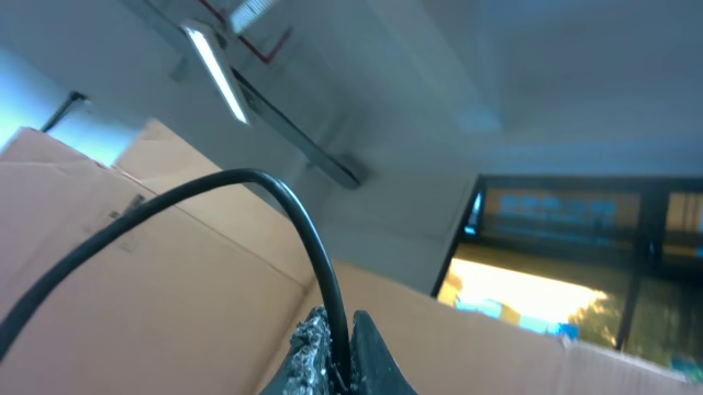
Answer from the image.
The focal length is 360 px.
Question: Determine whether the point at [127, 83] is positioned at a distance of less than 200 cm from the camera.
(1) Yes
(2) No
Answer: 2

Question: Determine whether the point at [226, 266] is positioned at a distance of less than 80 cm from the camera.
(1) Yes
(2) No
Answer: 2

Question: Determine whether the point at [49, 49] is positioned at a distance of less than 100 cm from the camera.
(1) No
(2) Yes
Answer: 1

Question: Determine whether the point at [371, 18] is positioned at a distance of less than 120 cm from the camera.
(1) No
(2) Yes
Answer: 1

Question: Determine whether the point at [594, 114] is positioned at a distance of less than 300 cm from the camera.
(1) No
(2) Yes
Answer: 2

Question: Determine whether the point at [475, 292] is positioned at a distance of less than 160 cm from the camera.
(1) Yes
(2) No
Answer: 2

